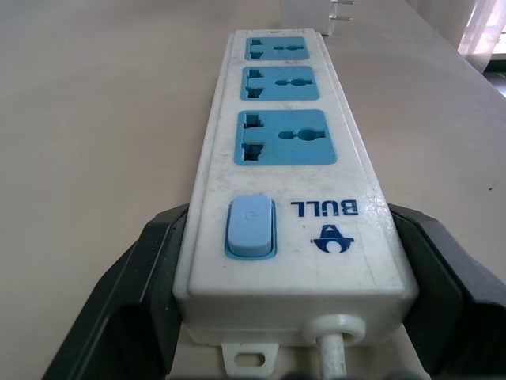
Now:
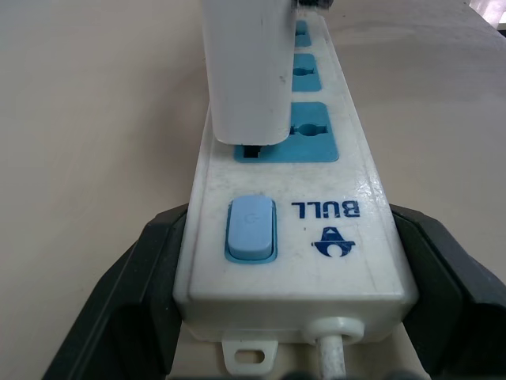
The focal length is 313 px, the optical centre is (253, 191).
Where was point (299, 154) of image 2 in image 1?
[296, 160]
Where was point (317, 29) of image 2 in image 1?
[315, 44]
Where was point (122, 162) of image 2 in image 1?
[117, 161]
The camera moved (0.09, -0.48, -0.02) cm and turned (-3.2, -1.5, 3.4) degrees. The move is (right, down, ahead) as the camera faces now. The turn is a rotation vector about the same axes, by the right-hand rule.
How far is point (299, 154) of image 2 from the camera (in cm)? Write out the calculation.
Same point in image 1: (296, 160)
Lens distortion: small
Corrected for the turn = (296, 160) rotated by (3.2, 1.5, -3.4) degrees = (302, 139)
Shift in y = 139 - 154 = -15 px
Pixels from centre = 139 - 191 = -52 px
Depth = (focal length * move down - pixels from centre * move ahead) / shift = (313 * (-0.48) - (-52) * (-0.02)) / (-15) = (-150.24 - 1.04) / (-15) = -151.28 / (-15) = 10.1 cm
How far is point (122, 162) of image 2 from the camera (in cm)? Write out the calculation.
Same point in image 1: (117, 161)
Lens distortion: small
Corrected for the turn = (117, 161) rotated by (3.2, 1.5, -3.4) degrees = (124, 152)
Shift in y = 152 - 162 = -10 px
Pixels from centre = 152 - 191 = -39 px
Depth = (focal length * move down - pixels from centre * move ahead) / shift = (313 * (-0.48) - (-39) * (-0.02)) / (-10) = (-150.24 - 0.78) / (-10) = -151.02 / (-10) = 15.1 cm
